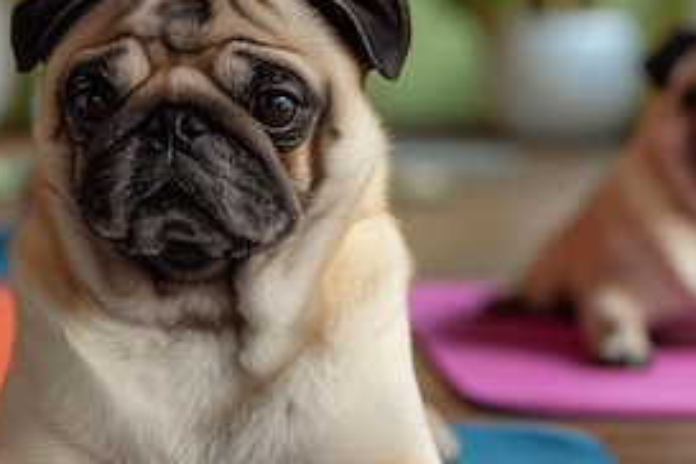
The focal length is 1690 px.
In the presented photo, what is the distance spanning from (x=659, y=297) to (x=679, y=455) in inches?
31.6

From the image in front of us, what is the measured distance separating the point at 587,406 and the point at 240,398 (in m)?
1.18

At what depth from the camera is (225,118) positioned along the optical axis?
1.59 metres

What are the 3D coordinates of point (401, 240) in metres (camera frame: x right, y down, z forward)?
(0.06, 0.01, 1.86)

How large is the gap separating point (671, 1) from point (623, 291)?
267 inches

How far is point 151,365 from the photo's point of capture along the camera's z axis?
5.50 ft

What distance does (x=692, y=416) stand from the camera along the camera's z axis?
2730 mm

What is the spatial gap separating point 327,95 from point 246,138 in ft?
0.36

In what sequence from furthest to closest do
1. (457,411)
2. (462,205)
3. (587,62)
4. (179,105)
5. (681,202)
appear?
(587,62), (462,205), (681,202), (457,411), (179,105)

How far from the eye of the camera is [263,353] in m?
1.69

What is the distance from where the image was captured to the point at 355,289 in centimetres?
175

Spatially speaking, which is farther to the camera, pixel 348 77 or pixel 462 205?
pixel 462 205

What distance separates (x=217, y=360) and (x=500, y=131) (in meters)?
7.68

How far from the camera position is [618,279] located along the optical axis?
3.27m

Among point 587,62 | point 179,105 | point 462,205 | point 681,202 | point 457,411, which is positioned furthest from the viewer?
point 587,62

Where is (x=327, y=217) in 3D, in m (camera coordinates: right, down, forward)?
(-0.02, -0.01, 1.71)

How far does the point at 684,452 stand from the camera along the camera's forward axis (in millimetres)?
2488

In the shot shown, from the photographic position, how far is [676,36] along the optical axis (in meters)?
3.29

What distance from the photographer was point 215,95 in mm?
1598

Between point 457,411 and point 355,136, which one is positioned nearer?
point 355,136

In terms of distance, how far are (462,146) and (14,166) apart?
2530mm

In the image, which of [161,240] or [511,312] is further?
[511,312]

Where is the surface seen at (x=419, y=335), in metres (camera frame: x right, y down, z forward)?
(0.14, 0.21, 3.42)
